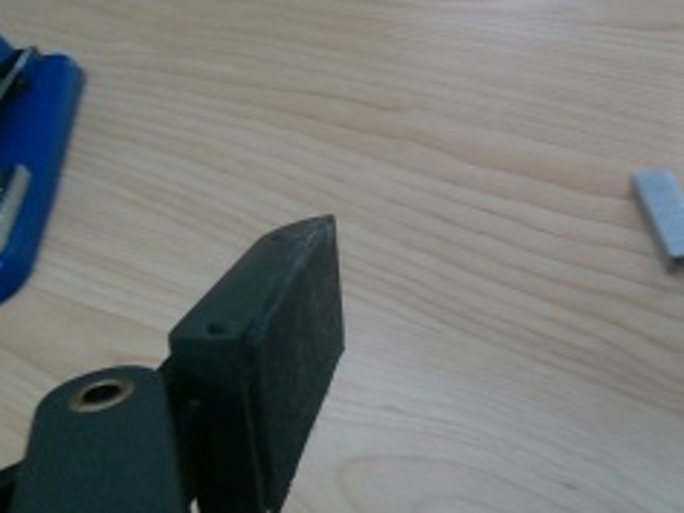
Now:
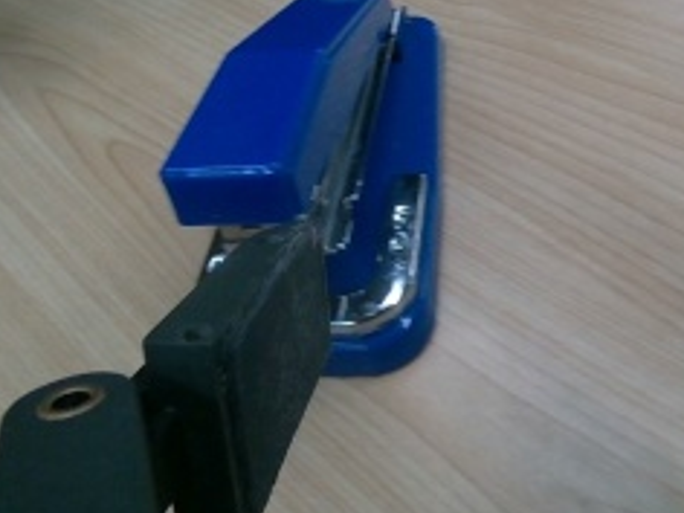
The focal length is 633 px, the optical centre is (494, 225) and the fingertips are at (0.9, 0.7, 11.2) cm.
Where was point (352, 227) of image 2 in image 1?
out of view
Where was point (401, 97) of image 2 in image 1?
[22, 115]
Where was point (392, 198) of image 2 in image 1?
out of view
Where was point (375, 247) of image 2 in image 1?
out of view
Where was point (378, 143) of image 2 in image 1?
out of view
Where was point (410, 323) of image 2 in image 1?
out of view
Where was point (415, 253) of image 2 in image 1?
[3, 219]
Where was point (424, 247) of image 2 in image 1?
[20, 217]
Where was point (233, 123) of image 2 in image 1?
out of view
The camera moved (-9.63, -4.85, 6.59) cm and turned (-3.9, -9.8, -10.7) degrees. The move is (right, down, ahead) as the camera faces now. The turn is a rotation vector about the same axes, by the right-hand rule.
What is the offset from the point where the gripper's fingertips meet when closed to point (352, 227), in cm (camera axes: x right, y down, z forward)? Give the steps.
Same point in image 1: out of view, so can't triangulate
Depth ~ 15.6 cm
Right of the camera = (x - centre x) * depth / focal length = (352 - 494) * 15.6 / 633 = -3.5 cm
Down from the camera = (y - centre y) * depth / focal length = (227 - 225) * 15.6 / 633 = 0.0 cm
From the fingertips = (right, down, depth) - fingertips = (-3.5, 0.0, 15.6) - (0.9, 0.7, 11.2) = (-4.4, -0.7, 4.4) cm
Between the fingers? no
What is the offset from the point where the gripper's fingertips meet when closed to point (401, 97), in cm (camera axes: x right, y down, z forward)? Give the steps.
Same point in image 1: (22, 115)
Lens distortion: small
Without the rotation = (22, 115) rotated by (3.9, 9.8, 10.7) degrees = (195, 14)
Shift in x = 195 - 401 = -206 px
Pixels from centre = 195 - 494 = -299 px
Depth = (focal length * move right - pixels from centre * move ahead) / shift = (633 * (-9.63) - (-299) * 6.59) / (-206) = (-6095.79 - (-1970.41)) / (-206) = -4125.38 / (-206) = 20.0 cm
Right of the camera = (x - centre x) * depth / focal length = (401 - 494) * 20.0 / 633 = -2.9 cm
Down from the camera = (y - centre y) * depth / focal length = (97 - 225) * 20.0 / 633 = -4.0 cm
From the fingertips = (right, down, depth) - fingertips = (-2.9, -4.0, 20.0) - (0.9, 0.7, 11.2) = (-3.8, -4.7, 8.8) cm
Between the fingers? no
